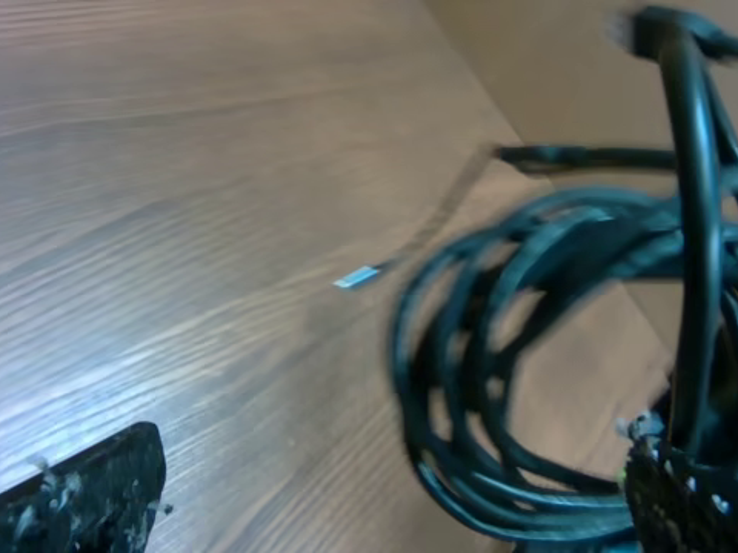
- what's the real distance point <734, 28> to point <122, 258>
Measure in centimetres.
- roughly 73.6 cm
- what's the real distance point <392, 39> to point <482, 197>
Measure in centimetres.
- roughly 29.5 cm
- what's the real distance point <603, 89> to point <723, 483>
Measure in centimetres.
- roughly 77.5 cm
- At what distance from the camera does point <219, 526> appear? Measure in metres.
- roughly 0.399 m
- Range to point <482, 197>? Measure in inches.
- roughly 28.6 in
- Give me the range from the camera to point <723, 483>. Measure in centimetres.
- roughly 6.8 cm
